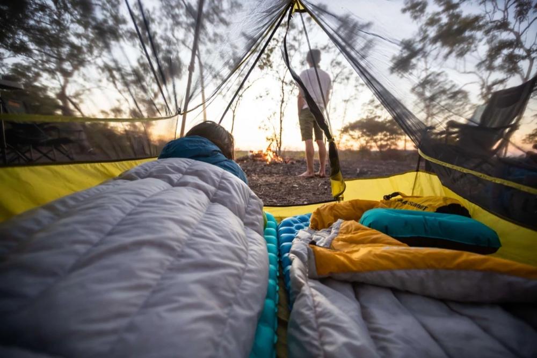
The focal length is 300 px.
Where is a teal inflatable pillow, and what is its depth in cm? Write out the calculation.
Pixel: (433, 230)
Opposite edges: (362, 217), (499, 241)
Size in pixels = √((499 - 362)² + (241 - 217)²) = 139 px
Physical size ≈ 37.0 cm
Distance from the camera = focal length × physical size / size in pixels = 300 × 37.0 / 139 = 79.9 cm
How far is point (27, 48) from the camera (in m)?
0.71
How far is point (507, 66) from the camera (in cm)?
84.8
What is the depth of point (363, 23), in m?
1.12
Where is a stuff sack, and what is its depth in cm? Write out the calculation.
Pixel: (425, 204)
Opposite edges: (381, 200), (467, 208)
Size in pixels = √((467 - 381)² + (208 - 200)²) = 86 px
Physical size ≈ 28.4 cm
Distance from the camera = focal length × physical size / size in pixels = 300 × 28.4 / 86 = 99.1 cm
